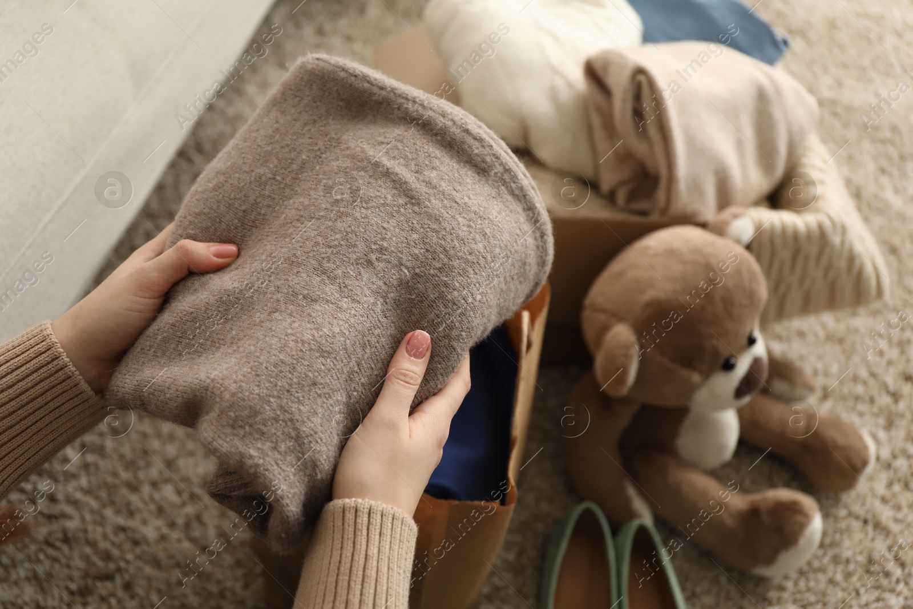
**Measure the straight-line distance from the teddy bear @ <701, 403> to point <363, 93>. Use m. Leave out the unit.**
0.450

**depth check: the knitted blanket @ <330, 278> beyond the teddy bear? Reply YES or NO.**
NO

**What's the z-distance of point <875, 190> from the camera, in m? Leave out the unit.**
1.157

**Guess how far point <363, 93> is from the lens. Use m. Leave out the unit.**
0.616

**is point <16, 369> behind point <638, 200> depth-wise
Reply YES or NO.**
NO

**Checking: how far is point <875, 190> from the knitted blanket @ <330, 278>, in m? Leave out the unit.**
0.896

